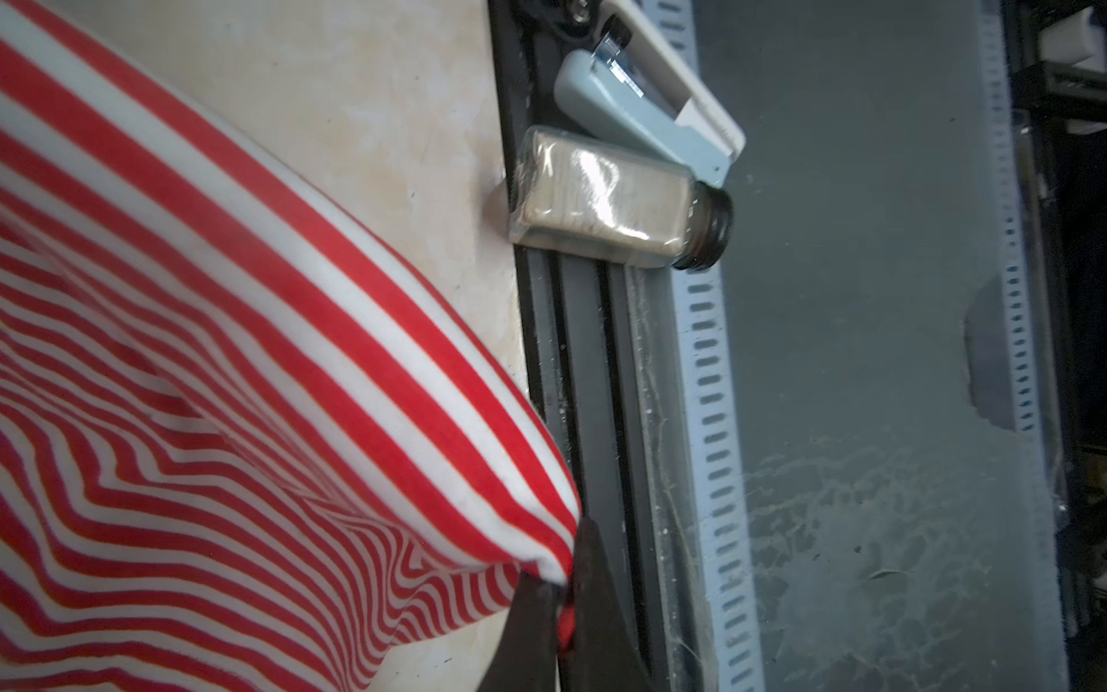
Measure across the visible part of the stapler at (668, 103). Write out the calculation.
Physical span ≈ 9.9 cm
Opposite edges: (585, 49), (740, 151)
Span in the image = √((740 − 585)² + (151 − 49)²) = 186 px
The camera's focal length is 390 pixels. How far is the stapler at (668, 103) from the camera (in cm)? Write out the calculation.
Distance = focal length × physical span ÷ span in the image = 390 × 9.9 ÷ 186 = 20.8 cm
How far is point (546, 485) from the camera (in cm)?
8.1
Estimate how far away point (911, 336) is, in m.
0.32
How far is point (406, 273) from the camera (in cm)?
8.0
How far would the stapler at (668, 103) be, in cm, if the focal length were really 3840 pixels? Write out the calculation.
Distance = focal length × physical span ÷ span in the image = 3840 × 9.9 ÷ 186 = 204.4 cm
